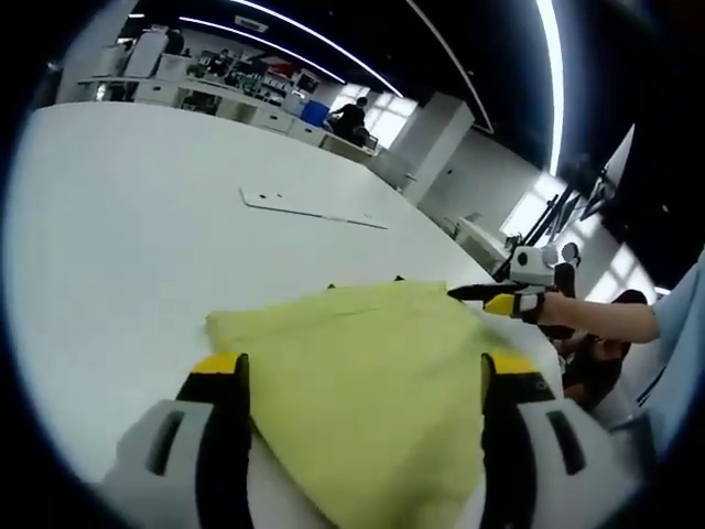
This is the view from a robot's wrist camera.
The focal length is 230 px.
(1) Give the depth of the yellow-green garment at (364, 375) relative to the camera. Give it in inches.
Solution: 6.3 in
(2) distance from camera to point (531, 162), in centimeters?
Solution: 351.8 cm
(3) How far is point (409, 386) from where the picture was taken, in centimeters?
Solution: 17.2 cm
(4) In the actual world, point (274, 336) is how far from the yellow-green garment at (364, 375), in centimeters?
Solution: 7.2 cm
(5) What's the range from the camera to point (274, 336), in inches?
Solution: 5.8 in
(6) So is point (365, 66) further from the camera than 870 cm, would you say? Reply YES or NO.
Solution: NO
